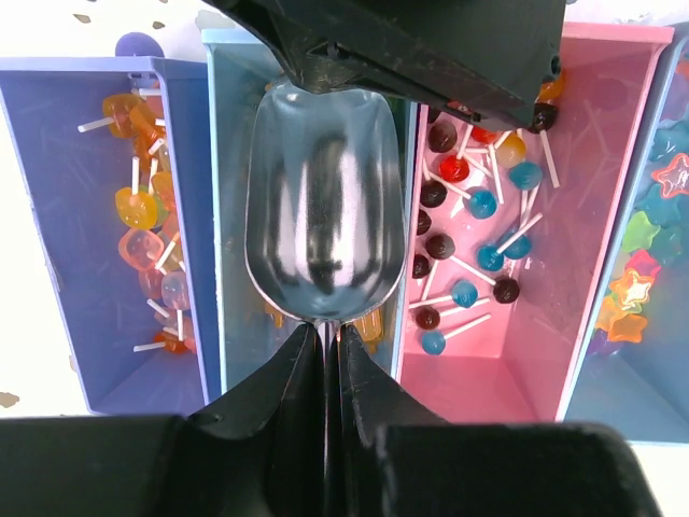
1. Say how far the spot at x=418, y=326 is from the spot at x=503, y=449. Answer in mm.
They're about 219 millimetres apart.
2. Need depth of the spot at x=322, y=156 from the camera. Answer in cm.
I'd estimate 11.6 centimetres.
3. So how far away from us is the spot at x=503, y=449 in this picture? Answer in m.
About 0.033 metres.
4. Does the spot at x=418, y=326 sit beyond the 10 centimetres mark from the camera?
yep
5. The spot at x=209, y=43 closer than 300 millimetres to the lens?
yep
